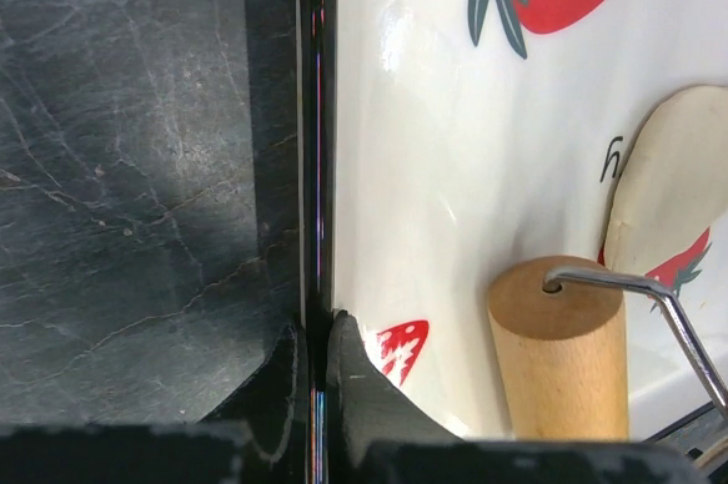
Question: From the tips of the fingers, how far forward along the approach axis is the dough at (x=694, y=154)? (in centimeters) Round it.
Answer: 8 cm

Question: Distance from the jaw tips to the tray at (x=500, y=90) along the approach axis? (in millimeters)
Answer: 52 mm

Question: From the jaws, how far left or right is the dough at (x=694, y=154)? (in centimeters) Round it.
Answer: Right 14 cm

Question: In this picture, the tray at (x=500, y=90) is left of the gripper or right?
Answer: Right

